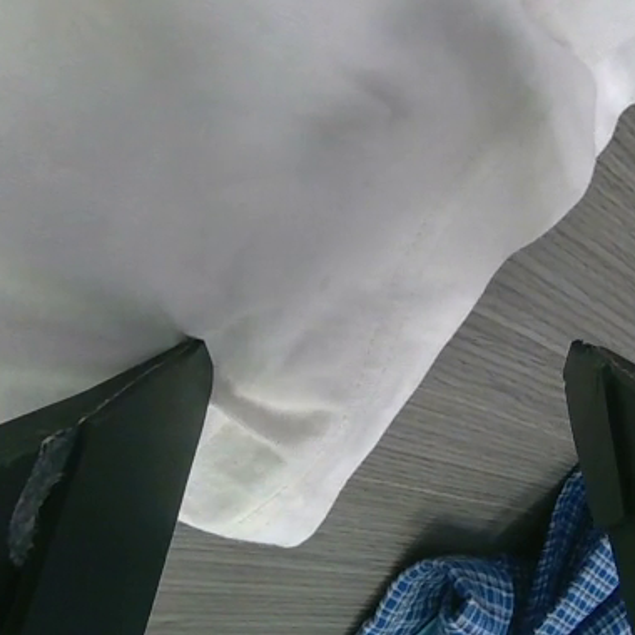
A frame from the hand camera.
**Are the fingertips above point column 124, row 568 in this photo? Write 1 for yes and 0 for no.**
1

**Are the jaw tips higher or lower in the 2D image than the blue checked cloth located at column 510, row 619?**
higher

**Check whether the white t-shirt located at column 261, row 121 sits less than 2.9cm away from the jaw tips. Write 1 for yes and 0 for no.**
0

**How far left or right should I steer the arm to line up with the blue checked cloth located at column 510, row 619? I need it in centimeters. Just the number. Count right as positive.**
4.5

